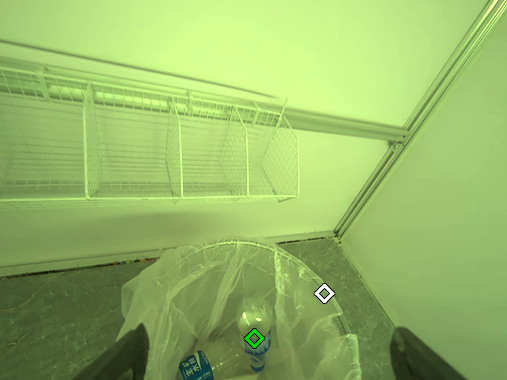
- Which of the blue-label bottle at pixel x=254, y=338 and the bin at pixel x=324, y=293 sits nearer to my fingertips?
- the bin
